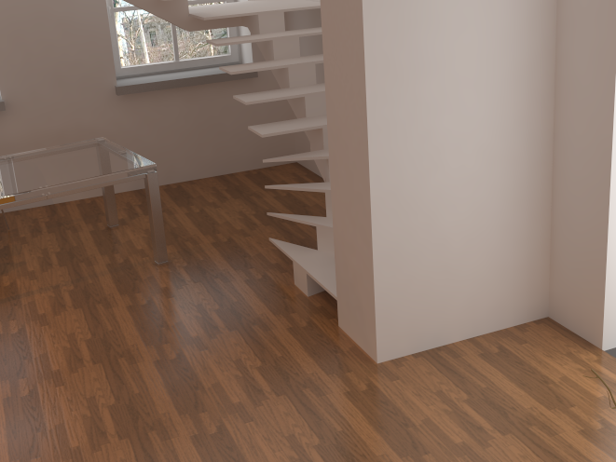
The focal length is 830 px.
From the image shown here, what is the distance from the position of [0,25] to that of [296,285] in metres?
3.55

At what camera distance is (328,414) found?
4062mm

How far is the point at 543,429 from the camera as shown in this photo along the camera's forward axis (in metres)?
3.84

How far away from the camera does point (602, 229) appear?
428 centimetres

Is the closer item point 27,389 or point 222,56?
point 27,389

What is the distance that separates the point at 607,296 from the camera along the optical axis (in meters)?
4.37

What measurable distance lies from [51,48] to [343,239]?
3828mm

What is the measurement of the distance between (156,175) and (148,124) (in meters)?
1.97

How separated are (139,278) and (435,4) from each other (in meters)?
2.93

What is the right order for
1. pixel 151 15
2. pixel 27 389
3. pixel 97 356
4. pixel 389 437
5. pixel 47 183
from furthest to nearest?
1. pixel 151 15
2. pixel 47 183
3. pixel 97 356
4. pixel 27 389
5. pixel 389 437

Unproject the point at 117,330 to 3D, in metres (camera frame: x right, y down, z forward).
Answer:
(-1.15, 0.60, 5.05)

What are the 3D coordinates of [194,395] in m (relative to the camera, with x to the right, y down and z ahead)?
(-0.59, 0.84, 4.31)

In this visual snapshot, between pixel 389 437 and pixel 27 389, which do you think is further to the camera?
pixel 27 389

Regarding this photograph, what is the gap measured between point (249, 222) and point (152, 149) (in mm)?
1546

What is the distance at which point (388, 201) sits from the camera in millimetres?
4205

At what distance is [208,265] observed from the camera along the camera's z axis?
591 cm

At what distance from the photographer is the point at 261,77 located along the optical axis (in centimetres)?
790

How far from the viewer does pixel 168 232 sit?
21.7 feet

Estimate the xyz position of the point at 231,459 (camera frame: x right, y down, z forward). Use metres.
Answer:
(-0.34, 1.03, 3.78)

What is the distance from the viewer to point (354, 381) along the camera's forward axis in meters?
4.33

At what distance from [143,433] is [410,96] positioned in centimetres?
209

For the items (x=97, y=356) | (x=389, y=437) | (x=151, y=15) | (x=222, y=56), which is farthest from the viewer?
(x=151, y=15)

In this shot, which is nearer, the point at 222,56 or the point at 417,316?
the point at 417,316
